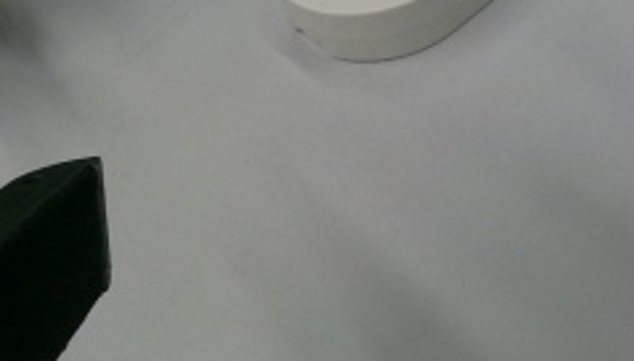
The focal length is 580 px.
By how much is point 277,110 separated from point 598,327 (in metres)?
0.154

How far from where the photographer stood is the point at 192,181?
0.835ft

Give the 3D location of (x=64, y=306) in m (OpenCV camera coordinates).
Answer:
(-0.035, 0.017, 0.082)

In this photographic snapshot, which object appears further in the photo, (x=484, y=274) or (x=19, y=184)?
(x=484, y=274)

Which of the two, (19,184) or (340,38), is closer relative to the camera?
(19,184)

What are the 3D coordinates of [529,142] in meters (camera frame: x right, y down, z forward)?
(0.081, -0.015, 0.219)

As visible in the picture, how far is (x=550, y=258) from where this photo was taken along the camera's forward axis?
0.636 ft

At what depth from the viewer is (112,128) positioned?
0.286 m

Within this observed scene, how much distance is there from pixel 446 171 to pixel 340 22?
78 mm

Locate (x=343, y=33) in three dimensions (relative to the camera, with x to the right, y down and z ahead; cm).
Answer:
(1.2, -6.5, 24.9)

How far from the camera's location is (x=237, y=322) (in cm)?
21.4

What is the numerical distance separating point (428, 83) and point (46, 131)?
196mm

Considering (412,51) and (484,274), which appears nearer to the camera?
(484,274)

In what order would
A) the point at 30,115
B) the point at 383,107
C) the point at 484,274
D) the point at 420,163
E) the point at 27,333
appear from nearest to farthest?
the point at 27,333 < the point at 484,274 < the point at 420,163 < the point at 383,107 < the point at 30,115

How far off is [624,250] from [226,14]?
22.5cm

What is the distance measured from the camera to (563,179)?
0.679 feet

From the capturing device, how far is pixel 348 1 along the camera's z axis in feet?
0.797

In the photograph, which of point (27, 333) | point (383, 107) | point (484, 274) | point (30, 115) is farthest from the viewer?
point (30, 115)

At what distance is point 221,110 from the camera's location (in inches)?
10.74

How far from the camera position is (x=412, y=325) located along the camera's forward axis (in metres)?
0.196

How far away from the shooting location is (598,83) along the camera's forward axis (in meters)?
0.224

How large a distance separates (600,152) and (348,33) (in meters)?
0.112

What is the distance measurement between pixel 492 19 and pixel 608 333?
0.471ft
